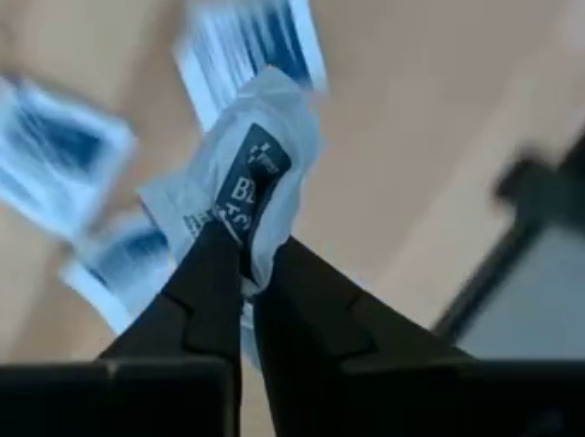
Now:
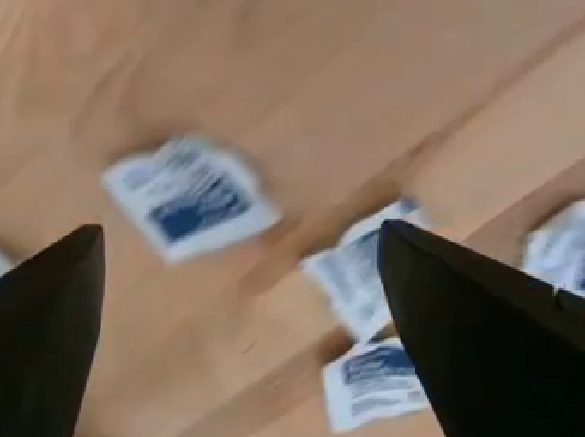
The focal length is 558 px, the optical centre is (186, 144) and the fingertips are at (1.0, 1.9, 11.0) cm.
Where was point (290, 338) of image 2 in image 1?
[20, 263]
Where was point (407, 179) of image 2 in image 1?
[2, 49]
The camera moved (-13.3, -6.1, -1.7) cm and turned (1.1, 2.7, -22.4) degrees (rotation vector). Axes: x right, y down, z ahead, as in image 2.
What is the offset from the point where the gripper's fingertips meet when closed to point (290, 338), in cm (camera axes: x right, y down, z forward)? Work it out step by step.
In image 1: (20, 263)
Lens distortion: small
With the camera's turn undone = (20, 263) rotated by (-1.1, -2.7, 22.4) degrees = (-45, 197)
Parallax in x = -45 - 290 = -335 px
Pixels from centre = -45 - 186 = -231 px
Depth = (focal length * move right - pixels from centre * move ahead) / parallax = (558 * (-13.3) - (-231) * (-1.7)) / (-335) = (-7421.4 - 392.7) / (-335) = -7814.1 / (-335) = 23.3 cm
Right of the camera = (x - centre x) * depth / focal length = (290 - 186) * 23.3 / 558 = 4.3 cm
Down from the camera = (y - centre y) * depth / focal length = (338 - 144) * 23.3 / 558 = 8.1 cm
Offset = (right, down, depth) - fingertips = (4.3, 8.1, 23.3) - (1.0, 1.9, 11.0) = (3.3, 6.2, 12.3) cm
Between the fingers? no
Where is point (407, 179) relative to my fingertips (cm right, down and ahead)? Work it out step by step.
In image 1: (2, 49)
Lens distortion: small
With the camera's turn undone = (2, 49) rotated by (-1.1, -2.7, 22.4) degrees = (23, -10)
Parallax in x = 23 - 407 = -384 px
Pixels from centre = 23 - 186 = -163 px
Depth = (focal length * move right - pixels from centre * move ahead) / parallax = (558 * (-13.3) - (-163) * (-1.7)) / (-384) = (-7421.4 - 277.1) / (-384) = -7698.5 / (-384) = 20.0 cm
Right of the camera = (x - centre x) * depth / focal length = (407 - 186) * 20.0 / 558 = 7.9 cm
Down from the camera = (y - centre y) * depth / focal length = (179 - 144) * 20.0 / 558 = 1.3 cm
Offset = (right, down, depth) - fingertips = (7.9, 1.3, 20.0) - (1.0, 1.9, 11.0) = (6.9, -0.6, 9.0) cm
Between the fingers? no
